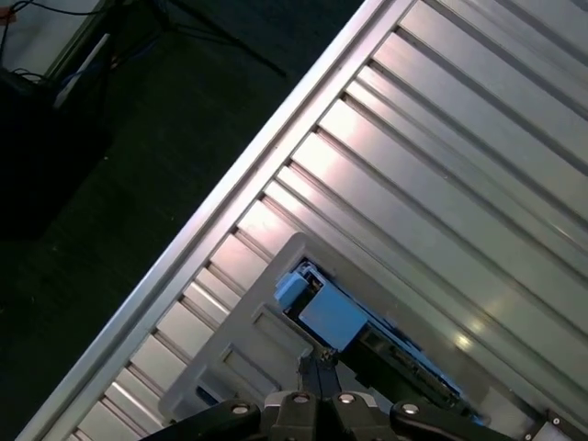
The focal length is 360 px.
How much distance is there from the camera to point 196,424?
0.096m

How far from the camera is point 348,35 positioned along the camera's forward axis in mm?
334

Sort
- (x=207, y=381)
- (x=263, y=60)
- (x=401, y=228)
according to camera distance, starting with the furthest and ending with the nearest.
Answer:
(x=263, y=60) > (x=401, y=228) > (x=207, y=381)

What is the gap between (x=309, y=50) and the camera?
1162mm

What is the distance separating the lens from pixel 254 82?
3.815ft

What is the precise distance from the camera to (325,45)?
1159mm

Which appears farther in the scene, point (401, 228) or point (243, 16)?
point (243, 16)

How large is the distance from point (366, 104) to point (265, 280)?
18.5 cm

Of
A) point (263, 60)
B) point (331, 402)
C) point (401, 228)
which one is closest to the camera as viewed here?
point (331, 402)

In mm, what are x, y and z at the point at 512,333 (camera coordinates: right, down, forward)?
(192, 97, 317)

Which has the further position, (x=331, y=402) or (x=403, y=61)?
(x=403, y=61)

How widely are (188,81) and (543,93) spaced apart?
108.3 cm

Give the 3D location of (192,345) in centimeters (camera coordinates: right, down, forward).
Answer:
(-9.3, 11.1, 33.0)

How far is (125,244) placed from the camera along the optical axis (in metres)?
1.163

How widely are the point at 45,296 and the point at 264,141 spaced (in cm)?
118.8

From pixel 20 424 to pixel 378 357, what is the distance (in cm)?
148.6

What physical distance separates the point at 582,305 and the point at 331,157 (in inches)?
10.05

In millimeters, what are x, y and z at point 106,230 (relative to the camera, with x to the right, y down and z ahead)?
(-609, 18, 1169)

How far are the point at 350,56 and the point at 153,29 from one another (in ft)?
3.308

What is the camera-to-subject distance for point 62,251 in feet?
3.851

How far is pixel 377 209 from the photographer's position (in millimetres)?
328

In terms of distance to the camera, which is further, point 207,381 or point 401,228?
point 401,228

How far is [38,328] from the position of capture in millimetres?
1172
